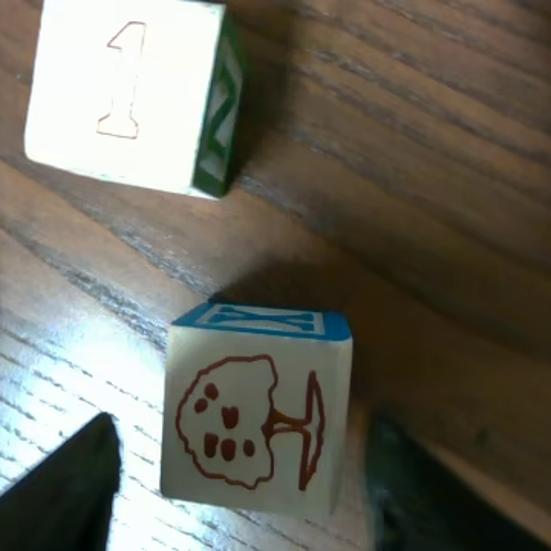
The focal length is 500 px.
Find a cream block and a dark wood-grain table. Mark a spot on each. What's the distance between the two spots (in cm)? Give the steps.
Cream block: at (253, 406), depth ≈ 8.1 cm
Dark wood-grain table: at (544, 182), depth ≈ 10.0 cm
Offset in the image plane ≈ 7.2 cm
Depth offset = 10.0 - 8.1 = 1.9 cm
Total distance = √(offset in the image plane² + depth offset²) = √(7.2² + 1.9²) = 7.4 cm
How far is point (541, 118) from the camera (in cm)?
9.9
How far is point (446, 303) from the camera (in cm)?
10.4
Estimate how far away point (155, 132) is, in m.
0.081
